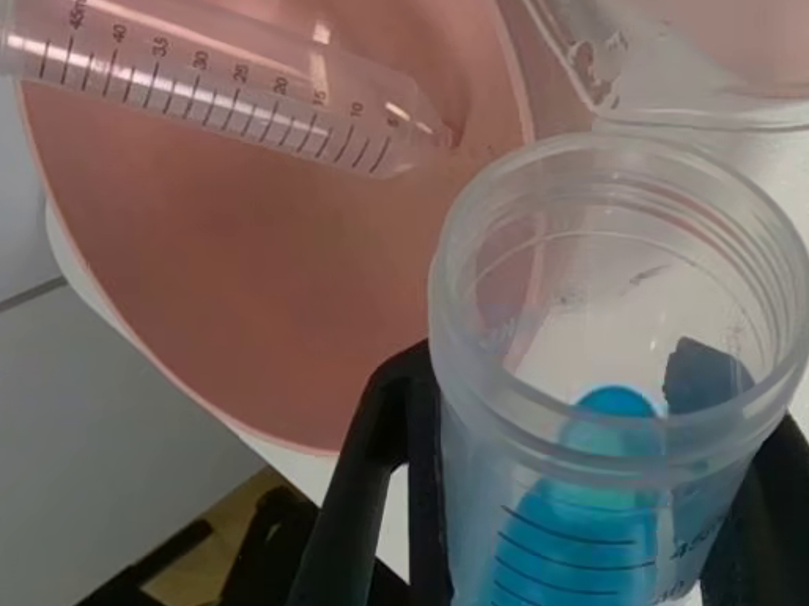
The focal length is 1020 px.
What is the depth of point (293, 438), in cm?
25.4
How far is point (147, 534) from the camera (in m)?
0.774
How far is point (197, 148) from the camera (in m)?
0.281
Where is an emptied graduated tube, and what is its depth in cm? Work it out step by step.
Position in the image: (200, 54)
Endpoints: (192, 125), (226, 10)
Size in the image = sqrt((226 - 192)**2 + (125 - 10)**2) = 120 px
Actual size ~ 2.7 cm
Distance = focal length * actual size / size in the image = 1020 * 2.7 / 120 = 22.9 cm
